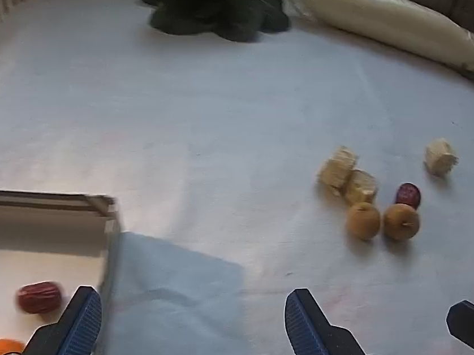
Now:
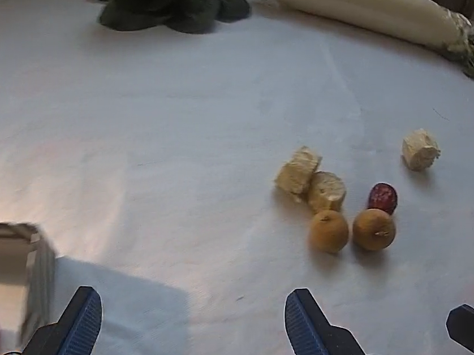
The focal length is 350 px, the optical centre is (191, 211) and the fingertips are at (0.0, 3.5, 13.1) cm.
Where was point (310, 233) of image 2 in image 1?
[347, 221]
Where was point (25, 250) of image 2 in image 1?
[100, 220]
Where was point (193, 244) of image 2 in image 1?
[247, 225]
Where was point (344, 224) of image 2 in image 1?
[377, 214]
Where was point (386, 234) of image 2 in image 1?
[412, 225]
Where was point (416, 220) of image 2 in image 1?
[436, 218]
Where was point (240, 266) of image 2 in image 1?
[288, 246]
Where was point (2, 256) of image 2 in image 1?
[72, 227]
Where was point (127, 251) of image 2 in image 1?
[188, 228]
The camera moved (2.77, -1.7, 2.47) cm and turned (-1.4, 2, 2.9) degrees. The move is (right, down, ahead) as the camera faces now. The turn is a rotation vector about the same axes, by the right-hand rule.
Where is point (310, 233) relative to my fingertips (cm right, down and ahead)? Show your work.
Match in image 1: (347, 221)
Lens distortion: large, but it mostly cancels out here
With the camera's turn undone = (347, 221) rotated by (1.4, -2, -2.9) degrees = (333, 205)
Shift in y = 205 - 233 = -28 px
Pixels from centre = 205 - 211 = -6 px
Depth = (focal length * move down - pixels from centre * move ahead) / shift = (350 * (-1.7) - (-6) * 2.47) / (-28) = (-595 - (-14.82)) / (-28) = -580.18 / (-28) = 20.7 cm
Right of the camera: about 7.3 cm
Down from the camera: about 1.3 cm
Offset = (right, down, depth) - fingertips = (7.3, 1.3, 20.7) - (0.0, 3.5, 13.1) = (7.3, -2.2, 7.6) cm
Between the fingers? no
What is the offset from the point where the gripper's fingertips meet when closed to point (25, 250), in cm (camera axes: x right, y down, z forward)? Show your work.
Match in image 1: (100, 220)
Lens distortion: too large to triangulate
Depth: about 18.0 cm
Right of the camera: about -9.4 cm
Down from the camera: about 2.2 cm
Offset = (right, down, depth) - fingertips = (-9.4, 2.2, 18.0) - (0.0, 3.5, 13.1) = (-9.4, -1.3, 4.9) cm
Between the fingers? no
